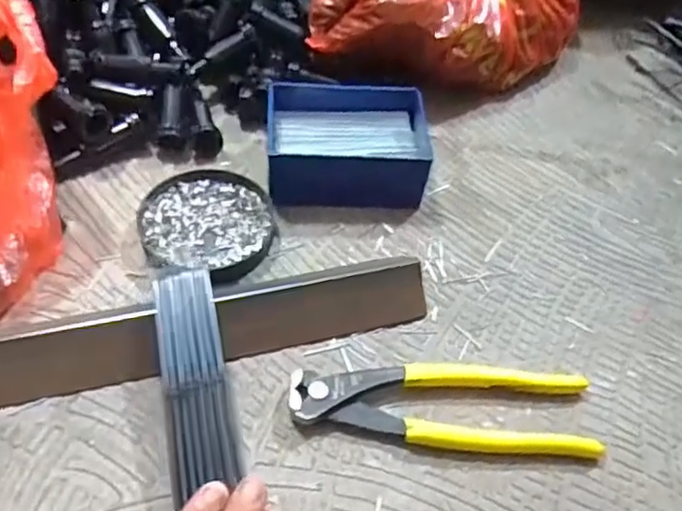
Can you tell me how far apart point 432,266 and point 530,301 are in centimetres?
6.6

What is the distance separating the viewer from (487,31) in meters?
0.49

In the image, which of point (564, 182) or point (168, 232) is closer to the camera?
point (168, 232)

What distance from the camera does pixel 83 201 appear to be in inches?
16.25

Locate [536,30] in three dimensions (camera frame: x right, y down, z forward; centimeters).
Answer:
(16.7, -19.2, 52.2)

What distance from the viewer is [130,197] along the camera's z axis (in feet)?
1.38

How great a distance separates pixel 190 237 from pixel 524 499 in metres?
0.25

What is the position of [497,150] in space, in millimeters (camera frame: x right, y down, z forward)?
(125, -84, 491)

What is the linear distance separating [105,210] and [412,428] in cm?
24.6

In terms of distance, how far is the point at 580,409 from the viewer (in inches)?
13.63

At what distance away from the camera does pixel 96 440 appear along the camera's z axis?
1.018 ft

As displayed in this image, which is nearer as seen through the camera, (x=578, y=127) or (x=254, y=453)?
(x=254, y=453)

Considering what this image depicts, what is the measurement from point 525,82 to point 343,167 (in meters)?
0.24

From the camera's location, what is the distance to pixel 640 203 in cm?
46.6

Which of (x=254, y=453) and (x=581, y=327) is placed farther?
(x=581, y=327)

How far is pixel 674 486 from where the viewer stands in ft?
1.05

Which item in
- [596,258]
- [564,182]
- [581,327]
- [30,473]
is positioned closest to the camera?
[30,473]

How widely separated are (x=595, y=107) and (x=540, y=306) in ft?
0.82

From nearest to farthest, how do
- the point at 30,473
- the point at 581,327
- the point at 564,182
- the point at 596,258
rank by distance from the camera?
the point at 30,473 → the point at 581,327 → the point at 596,258 → the point at 564,182

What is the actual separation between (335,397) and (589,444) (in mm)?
138

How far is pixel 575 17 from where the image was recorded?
554mm

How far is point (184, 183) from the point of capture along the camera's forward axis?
0.41m

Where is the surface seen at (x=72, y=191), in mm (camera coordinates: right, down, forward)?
(-184, -44, 419)
